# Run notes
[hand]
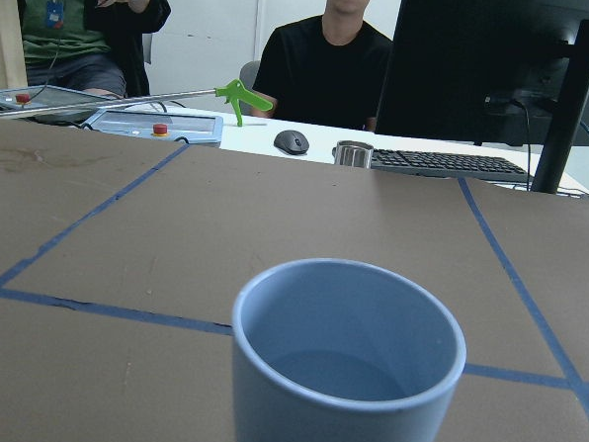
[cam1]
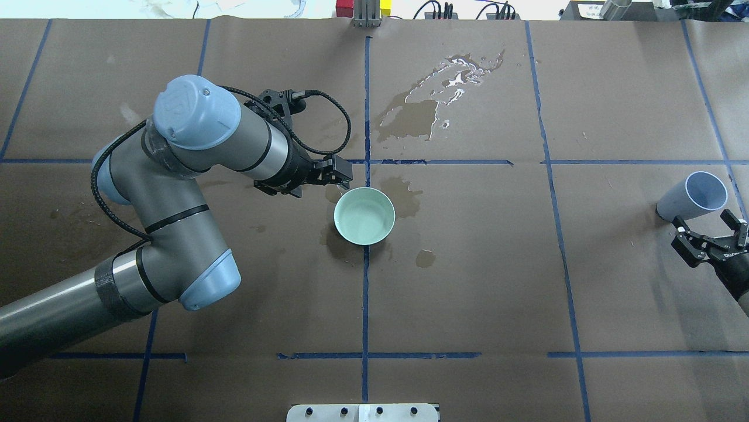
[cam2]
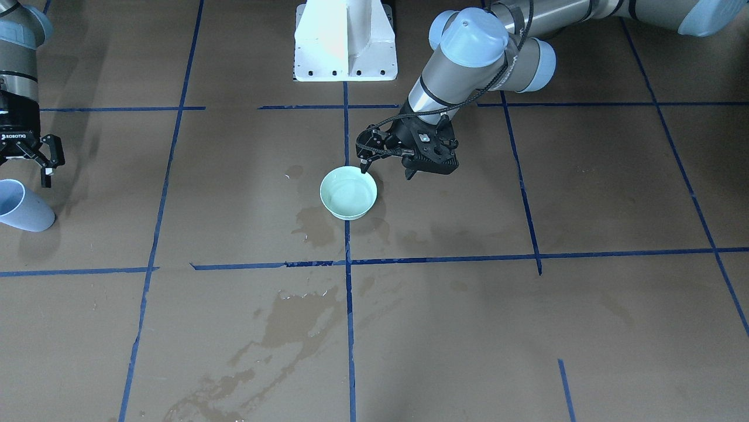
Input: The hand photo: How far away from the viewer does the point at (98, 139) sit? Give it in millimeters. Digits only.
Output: 658
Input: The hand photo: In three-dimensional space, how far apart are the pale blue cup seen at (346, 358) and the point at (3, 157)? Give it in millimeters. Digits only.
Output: 535
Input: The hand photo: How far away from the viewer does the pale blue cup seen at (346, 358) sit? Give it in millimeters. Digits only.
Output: 204
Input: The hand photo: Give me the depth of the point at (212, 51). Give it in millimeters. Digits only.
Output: 2486
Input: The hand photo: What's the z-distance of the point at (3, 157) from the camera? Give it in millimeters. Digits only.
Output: 558
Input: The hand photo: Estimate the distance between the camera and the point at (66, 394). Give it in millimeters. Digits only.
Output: 246
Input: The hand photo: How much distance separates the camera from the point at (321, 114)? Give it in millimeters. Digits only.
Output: 1500
